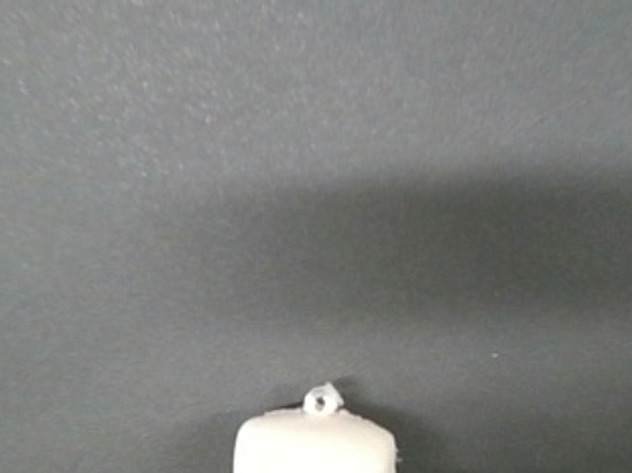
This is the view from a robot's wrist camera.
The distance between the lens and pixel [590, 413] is 165 mm.
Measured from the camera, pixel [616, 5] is 153 mm away.
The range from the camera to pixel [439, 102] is 159 mm.
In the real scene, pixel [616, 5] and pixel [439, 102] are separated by 40 mm, point to point.
